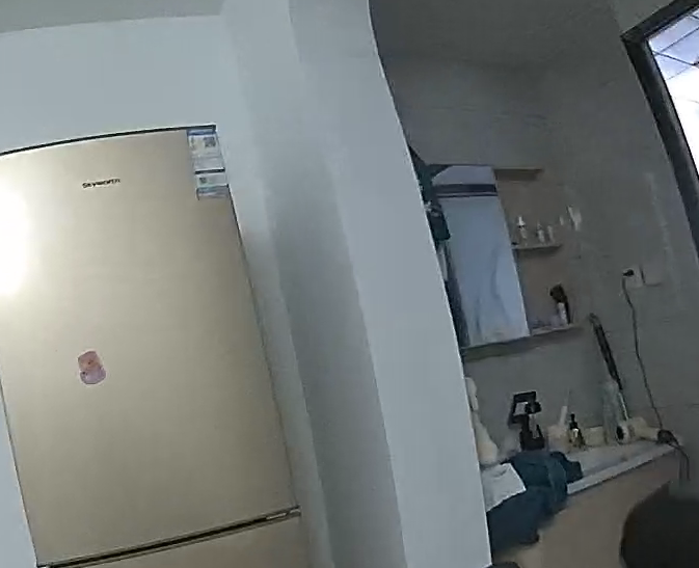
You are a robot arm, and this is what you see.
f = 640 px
How much farther from the viewer is the spot at x=335, y=191 than the spot at x=671, y=565? -> Roughly 1.40 m
Estimate the real-world distance between the spot at x=342, y=518 and the spot at x=155, y=231. -> Roughly 0.93 m
Camera-wise, the spot at x=155, y=231 or the spot at x=690, y=252, which is closer? -> The spot at x=155, y=231
What depth does the camera see the spot at x=199, y=48 at? -> Roughly 1.95 m
i need the depth for the spot at x=342, y=518 -> Roughly 1.65 m
Please give distance of the spot at x=690, y=252 from the spot at x=199, y=48. -> Roughly 1.73 m
What's the distance from my viewpoint to the spot at x=385, y=522? -> Roughly 1.44 m
